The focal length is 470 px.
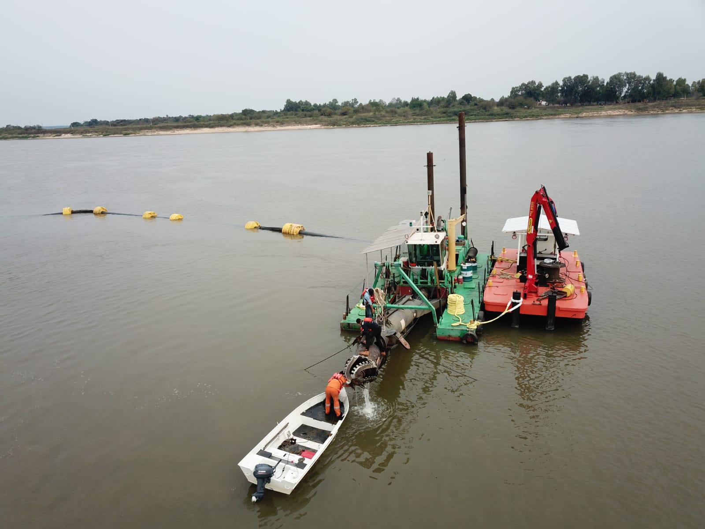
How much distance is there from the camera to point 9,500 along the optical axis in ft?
31.2

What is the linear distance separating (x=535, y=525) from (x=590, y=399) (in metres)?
4.60

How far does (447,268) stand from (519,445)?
8083 mm

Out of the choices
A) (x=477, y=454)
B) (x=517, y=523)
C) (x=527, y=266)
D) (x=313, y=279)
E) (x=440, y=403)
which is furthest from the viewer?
(x=313, y=279)

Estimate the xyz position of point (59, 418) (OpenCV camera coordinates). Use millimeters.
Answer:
(-7543, 3956, 12094)

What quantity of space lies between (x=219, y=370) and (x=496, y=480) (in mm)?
8281

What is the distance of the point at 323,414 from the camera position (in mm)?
10930

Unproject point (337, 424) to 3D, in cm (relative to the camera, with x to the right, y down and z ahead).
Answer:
(-33, 357, 1048)

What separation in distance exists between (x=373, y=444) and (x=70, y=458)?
22.6 ft

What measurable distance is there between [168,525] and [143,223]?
29.1 meters

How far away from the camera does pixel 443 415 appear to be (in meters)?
11.5

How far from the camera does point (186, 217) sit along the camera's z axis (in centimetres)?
3584

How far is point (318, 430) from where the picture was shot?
10.6 metres

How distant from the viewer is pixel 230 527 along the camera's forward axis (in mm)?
8633

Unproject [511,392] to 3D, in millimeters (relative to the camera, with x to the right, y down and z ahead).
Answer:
(4189, 3366, 12344)

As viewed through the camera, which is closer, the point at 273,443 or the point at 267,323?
the point at 273,443

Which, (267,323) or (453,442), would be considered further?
(267,323)

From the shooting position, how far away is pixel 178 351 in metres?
15.1

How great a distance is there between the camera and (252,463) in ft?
30.2

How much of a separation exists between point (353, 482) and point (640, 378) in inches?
331

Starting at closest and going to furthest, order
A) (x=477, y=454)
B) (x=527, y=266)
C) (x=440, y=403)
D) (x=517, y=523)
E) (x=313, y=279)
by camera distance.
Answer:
(x=517, y=523) < (x=477, y=454) < (x=440, y=403) < (x=527, y=266) < (x=313, y=279)

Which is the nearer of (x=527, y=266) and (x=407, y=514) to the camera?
(x=407, y=514)

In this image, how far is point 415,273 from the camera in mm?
16609
